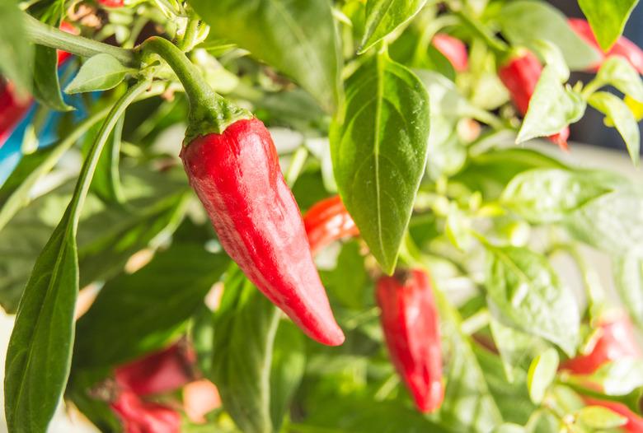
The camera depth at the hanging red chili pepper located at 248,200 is 28 cm.
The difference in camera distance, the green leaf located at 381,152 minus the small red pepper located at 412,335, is -11 cm.
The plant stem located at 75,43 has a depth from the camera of 28 cm.
